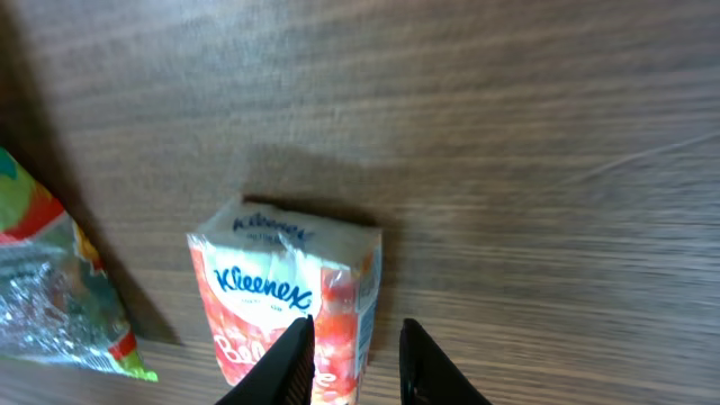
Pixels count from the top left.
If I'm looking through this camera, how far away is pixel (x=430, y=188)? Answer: 10.1 cm.
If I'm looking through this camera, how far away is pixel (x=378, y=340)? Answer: 14.0 cm.
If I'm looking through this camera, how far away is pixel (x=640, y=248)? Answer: 9.2 cm.
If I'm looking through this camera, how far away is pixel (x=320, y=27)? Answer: 8.9 cm.
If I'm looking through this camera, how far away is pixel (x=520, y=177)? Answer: 9.2 cm.
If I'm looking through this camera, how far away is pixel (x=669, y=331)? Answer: 10.2 cm.
